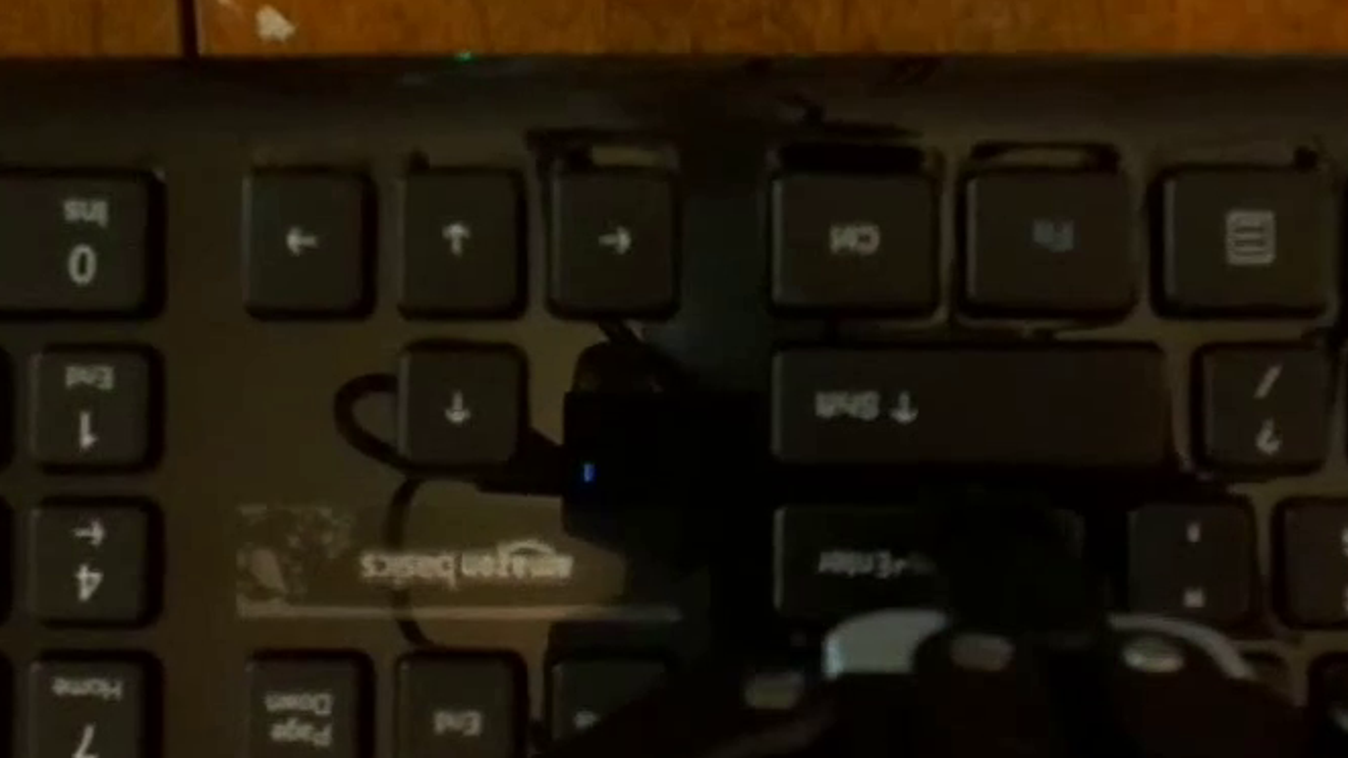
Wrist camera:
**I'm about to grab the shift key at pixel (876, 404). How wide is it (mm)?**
Approx. 14 mm.

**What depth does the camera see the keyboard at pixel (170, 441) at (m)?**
Approx. 0.186 m.

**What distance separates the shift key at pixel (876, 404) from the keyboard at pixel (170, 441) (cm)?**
Approx. 8.7 cm.

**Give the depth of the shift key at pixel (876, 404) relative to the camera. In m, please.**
Approx. 0.181 m.

